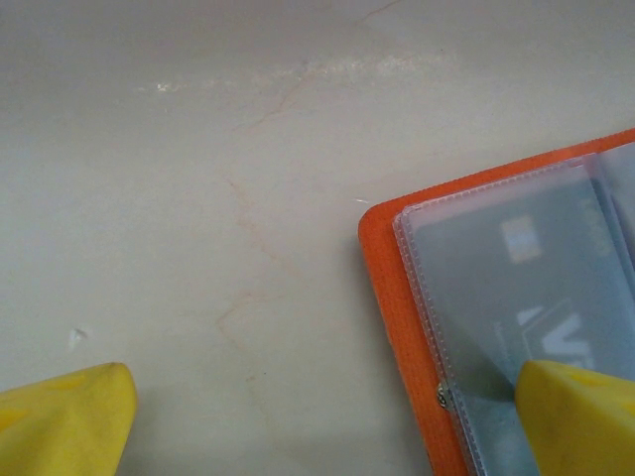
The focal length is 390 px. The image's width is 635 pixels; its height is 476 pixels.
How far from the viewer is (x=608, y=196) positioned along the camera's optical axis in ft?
0.352

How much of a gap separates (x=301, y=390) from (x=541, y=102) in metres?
0.111

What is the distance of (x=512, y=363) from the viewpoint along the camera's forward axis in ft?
0.330

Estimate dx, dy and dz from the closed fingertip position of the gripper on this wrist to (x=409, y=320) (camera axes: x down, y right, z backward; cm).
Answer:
(-1.3, 2.2, -0.8)

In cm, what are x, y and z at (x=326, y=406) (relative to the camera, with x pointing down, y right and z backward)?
(4.7, 0.2, -10.8)

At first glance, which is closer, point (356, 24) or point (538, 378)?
point (538, 378)

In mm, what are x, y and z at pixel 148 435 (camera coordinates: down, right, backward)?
(55, -47, -106)

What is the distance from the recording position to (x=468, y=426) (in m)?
0.098

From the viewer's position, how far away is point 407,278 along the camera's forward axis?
0.337 feet

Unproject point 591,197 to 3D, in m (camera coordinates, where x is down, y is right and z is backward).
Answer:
(-0.011, 0.076, -0.107)

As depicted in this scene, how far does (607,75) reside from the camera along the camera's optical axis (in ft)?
0.391

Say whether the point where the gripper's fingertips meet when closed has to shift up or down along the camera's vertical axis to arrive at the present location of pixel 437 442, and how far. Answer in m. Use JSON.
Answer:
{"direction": "down", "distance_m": 0.018}

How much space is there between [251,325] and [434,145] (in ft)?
0.245

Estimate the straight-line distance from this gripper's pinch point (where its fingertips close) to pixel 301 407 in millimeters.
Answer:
20

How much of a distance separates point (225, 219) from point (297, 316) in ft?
0.113

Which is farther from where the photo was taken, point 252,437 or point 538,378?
point 252,437

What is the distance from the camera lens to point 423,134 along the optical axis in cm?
11.6

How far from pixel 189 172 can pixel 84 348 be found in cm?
5.7

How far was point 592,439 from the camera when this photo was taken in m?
0.069

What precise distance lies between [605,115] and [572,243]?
45 millimetres

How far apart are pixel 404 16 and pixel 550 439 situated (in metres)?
0.119

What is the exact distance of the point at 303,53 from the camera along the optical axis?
0.117 metres

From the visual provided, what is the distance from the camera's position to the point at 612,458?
65 mm

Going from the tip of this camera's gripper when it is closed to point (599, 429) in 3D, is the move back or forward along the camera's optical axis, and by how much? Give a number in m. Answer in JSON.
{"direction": "back", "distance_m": 0.026}
